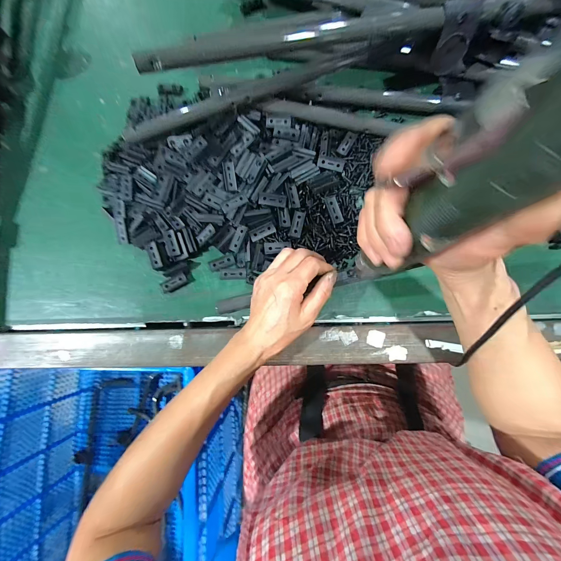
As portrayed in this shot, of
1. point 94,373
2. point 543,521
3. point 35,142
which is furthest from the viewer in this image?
point 94,373

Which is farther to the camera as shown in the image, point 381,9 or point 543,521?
point 381,9

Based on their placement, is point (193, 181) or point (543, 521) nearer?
point (543, 521)

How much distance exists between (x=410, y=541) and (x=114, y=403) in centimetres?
122.6

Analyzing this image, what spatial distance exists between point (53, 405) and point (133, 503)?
38.36 inches

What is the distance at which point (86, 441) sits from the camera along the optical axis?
1.062 meters

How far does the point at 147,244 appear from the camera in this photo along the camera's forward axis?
1.136 feet

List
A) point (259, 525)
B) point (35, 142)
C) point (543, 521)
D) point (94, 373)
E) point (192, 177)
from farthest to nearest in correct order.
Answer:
1. point (94, 373)
2. point (35, 142)
3. point (192, 177)
4. point (259, 525)
5. point (543, 521)

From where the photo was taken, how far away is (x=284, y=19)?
1.217 ft

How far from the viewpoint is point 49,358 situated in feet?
1.122

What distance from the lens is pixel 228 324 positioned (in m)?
0.357

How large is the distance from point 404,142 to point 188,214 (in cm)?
28.1

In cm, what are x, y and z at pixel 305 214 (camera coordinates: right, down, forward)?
(3.2, -8.5, 34.1)

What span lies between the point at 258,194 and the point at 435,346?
0.940ft

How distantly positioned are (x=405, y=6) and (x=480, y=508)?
1.727 ft

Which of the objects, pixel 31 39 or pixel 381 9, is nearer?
pixel 381 9

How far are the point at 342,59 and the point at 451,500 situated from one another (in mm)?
505

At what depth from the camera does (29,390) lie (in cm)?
85.1

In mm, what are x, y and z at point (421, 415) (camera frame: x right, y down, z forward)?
(217, 208, 409)

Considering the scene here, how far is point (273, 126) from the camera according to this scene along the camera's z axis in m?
0.351

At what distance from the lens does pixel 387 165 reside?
13.2 cm

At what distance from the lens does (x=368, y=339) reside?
1.059 feet

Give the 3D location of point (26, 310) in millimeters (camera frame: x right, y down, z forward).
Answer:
(-342, 41, 357)
